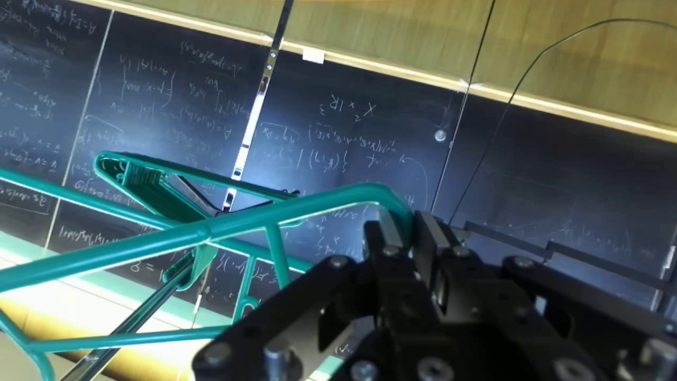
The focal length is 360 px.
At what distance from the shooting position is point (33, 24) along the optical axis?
2260mm

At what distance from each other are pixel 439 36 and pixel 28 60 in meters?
2.47

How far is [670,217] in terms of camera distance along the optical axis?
1.67 metres

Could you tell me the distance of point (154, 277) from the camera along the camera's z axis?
210.5cm

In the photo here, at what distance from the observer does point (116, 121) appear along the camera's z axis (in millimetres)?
2140

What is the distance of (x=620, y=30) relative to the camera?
173.0cm

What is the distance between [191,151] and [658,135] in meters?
2.34

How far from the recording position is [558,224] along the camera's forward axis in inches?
68.57

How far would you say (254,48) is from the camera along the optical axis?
2.02 metres

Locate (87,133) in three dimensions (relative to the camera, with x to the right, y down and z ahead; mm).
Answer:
(-1469, -338, 2167)

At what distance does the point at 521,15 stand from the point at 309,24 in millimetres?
1079

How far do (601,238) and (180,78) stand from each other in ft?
7.71

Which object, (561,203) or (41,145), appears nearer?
(561,203)

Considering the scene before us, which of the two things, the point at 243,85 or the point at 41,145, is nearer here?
the point at 243,85

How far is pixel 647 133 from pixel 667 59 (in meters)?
0.36

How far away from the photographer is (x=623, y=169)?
171.6cm

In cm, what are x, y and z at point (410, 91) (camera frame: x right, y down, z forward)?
(40.1, -51.4, 188.4)

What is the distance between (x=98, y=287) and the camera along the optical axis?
2.13m

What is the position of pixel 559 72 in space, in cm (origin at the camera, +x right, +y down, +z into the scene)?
(110.4, -57.4, 176.4)

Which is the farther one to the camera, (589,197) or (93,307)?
(93,307)

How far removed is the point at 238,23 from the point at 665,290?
210.9 cm
